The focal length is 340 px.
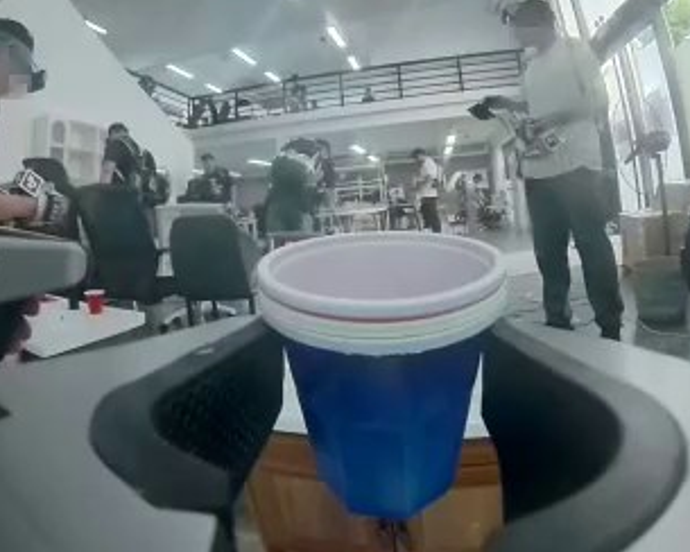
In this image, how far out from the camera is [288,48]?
597.5 cm

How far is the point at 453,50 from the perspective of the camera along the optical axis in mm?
5360

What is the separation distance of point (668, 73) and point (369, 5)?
5.588m

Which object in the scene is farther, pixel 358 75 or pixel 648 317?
pixel 358 75

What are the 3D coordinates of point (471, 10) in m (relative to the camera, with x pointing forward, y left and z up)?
(5.017, -2.516, 5.188)

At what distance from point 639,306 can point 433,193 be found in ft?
12.339

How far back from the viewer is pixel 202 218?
5.111 ft

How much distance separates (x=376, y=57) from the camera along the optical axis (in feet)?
18.981

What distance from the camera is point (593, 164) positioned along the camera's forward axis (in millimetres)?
1343

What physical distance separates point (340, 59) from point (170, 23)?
3.955 metres

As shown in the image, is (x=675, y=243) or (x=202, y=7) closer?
(x=675, y=243)

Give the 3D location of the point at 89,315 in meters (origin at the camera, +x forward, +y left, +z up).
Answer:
(1.156, 0.917, -0.199)

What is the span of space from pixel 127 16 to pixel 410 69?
6.254 m

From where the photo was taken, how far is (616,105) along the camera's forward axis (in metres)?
3.087

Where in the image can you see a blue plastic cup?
(383, 412)

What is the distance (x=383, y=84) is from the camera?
19.307ft

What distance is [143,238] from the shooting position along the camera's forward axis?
1.655 meters

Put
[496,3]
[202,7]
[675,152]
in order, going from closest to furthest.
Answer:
[675,152]
[496,3]
[202,7]
